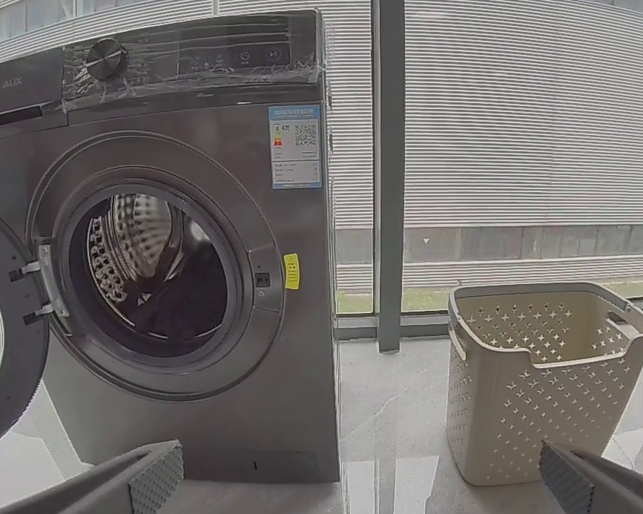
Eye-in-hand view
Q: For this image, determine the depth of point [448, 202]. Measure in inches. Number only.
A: 44.3
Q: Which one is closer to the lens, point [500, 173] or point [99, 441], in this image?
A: point [99, 441]
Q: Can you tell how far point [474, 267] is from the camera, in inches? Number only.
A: 48.2
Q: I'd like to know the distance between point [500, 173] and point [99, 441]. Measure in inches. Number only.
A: 49.5
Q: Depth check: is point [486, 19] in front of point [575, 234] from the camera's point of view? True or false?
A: True
